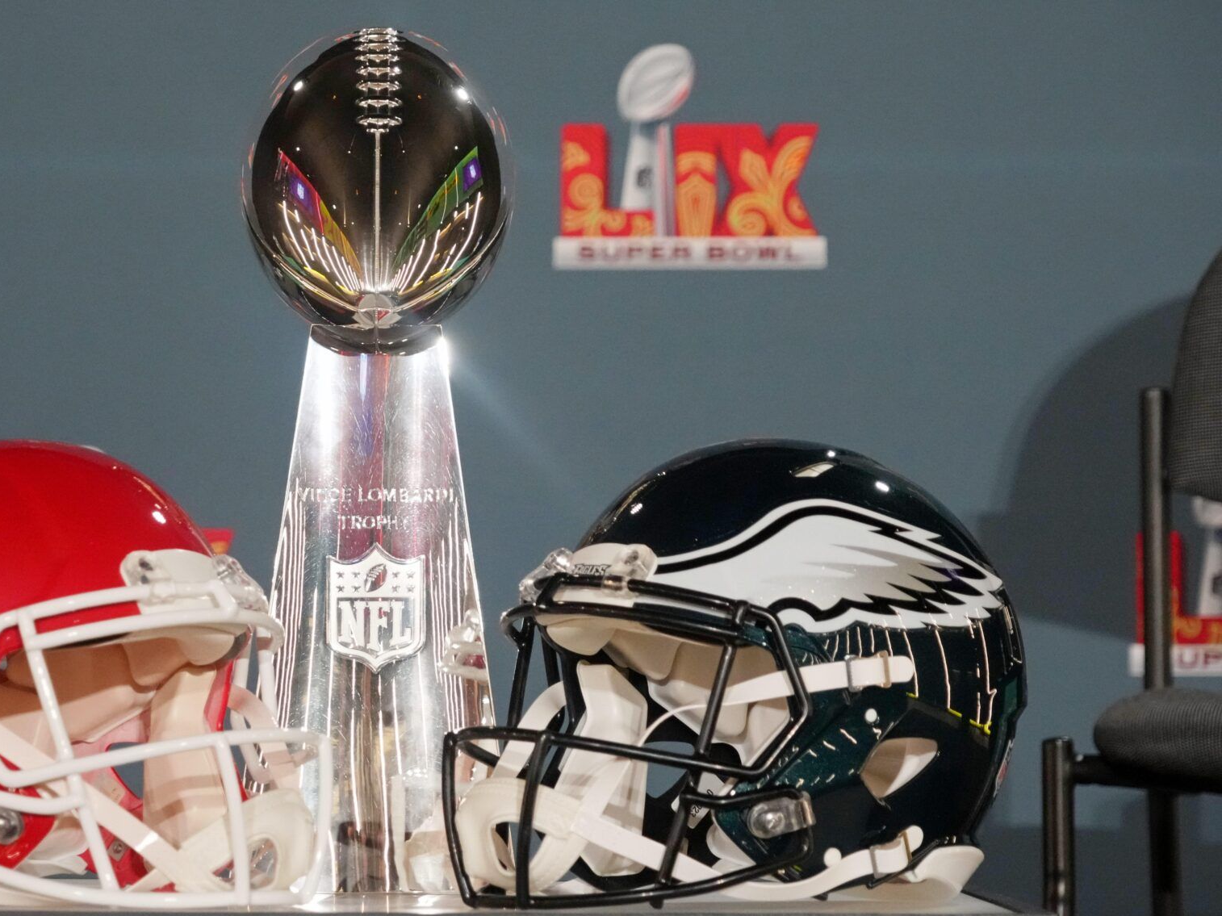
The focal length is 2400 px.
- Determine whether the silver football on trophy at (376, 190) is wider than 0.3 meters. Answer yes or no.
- No
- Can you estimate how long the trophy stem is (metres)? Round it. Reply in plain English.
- The longest side of the trophy stem is approximately 0.3 meters.
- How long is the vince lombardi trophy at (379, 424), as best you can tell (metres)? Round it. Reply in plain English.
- The longest side of the vince lombardi trophy at (379, 424) is approximately 0.6 meters.
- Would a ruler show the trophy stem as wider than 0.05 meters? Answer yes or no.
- Yes
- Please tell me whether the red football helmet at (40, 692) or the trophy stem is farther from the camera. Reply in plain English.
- Comparing how far the red football helmet at (40, 692) and the trophy stem are from the camera, the farther is the trophy stem.
